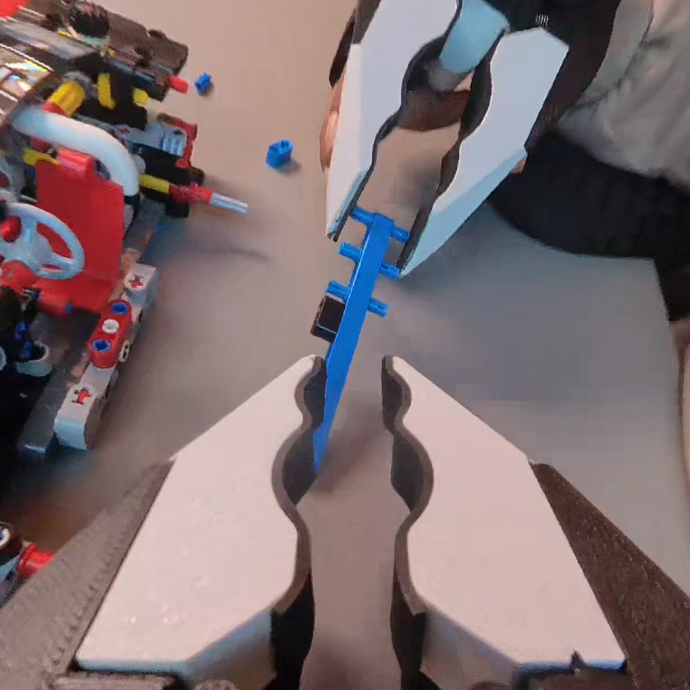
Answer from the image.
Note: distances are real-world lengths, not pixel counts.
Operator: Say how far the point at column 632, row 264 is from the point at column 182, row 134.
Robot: 0.259 m
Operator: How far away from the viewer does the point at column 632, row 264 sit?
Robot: 0.324 m
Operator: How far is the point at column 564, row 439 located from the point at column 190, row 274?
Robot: 0.170 m
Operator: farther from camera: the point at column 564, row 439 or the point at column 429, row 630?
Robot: the point at column 564, row 439
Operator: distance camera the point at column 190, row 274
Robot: 0.222 m
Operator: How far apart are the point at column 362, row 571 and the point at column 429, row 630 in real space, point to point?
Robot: 0.104 m
